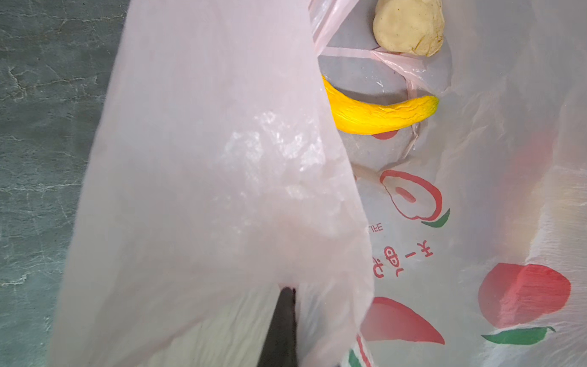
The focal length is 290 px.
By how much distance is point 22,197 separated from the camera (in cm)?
19.9

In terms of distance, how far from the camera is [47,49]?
0.201 meters

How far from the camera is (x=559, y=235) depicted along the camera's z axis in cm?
20.0

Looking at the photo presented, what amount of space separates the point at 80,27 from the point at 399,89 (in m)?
0.309

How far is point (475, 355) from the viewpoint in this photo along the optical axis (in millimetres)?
197

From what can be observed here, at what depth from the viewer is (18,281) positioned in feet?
0.656

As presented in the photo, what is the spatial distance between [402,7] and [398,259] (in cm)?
22.2

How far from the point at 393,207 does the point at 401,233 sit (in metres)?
0.024

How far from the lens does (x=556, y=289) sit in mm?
196

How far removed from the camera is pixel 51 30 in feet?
0.661

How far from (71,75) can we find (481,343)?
0.335 metres

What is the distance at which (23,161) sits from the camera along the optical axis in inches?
7.81

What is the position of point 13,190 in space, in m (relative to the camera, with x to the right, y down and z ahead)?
(-0.187, 0.004, 0.197)

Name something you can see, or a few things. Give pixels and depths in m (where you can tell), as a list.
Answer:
- banana [377,116]: 0.284 m
- bag [200,165]

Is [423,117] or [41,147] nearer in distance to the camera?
[41,147]

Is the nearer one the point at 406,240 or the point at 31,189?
the point at 31,189

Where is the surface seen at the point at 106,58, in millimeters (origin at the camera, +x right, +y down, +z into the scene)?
(-146, -91, 216)
